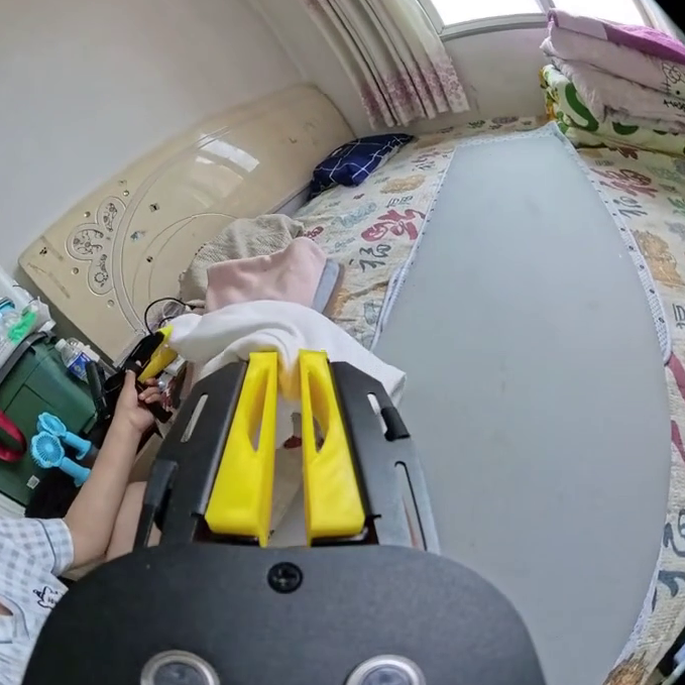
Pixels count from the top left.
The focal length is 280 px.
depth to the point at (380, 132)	2.338 m
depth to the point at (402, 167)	1.720 m
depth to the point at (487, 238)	0.819 m
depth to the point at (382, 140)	2.108 m
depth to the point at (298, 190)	2.104 m
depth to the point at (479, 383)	0.515 m
